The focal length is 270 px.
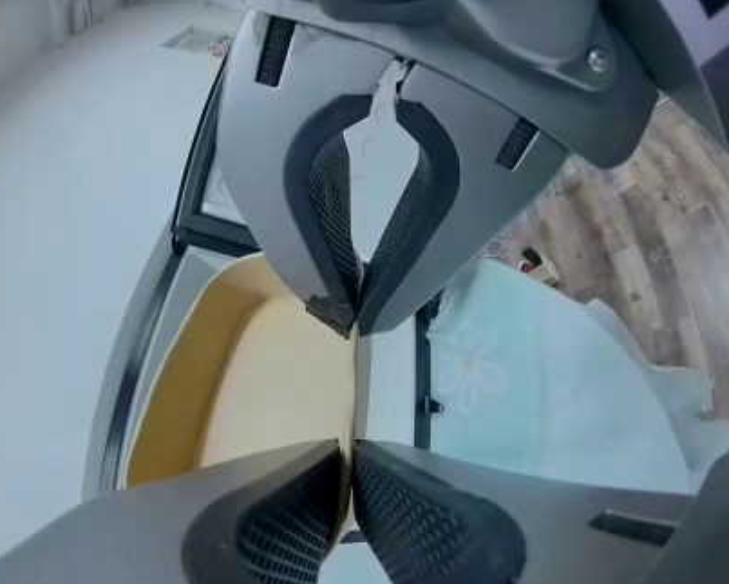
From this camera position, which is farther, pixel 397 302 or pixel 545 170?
pixel 397 302

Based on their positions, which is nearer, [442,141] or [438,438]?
[442,141]

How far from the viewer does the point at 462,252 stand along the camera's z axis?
10.1 centimetres

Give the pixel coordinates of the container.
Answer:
(236,384)

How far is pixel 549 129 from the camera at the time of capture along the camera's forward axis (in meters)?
0.07

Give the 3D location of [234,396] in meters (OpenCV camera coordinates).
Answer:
(-0.085, 0.069, 0.161)

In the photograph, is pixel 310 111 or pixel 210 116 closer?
pixel 310 111

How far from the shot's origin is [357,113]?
0.07 meters

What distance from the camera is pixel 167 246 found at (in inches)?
15.46

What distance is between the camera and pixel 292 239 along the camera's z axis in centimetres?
10.3

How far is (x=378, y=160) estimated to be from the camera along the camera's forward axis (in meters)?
0.38

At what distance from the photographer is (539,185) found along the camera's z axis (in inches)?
3.15

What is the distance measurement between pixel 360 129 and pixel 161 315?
1.265 feet

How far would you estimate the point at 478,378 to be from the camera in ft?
1.31

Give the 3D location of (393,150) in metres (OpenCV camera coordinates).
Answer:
(0.044, -0.210, 0.381)

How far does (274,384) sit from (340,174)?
126 millimetres

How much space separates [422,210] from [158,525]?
111 millimetres

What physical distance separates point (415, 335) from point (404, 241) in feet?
1.41
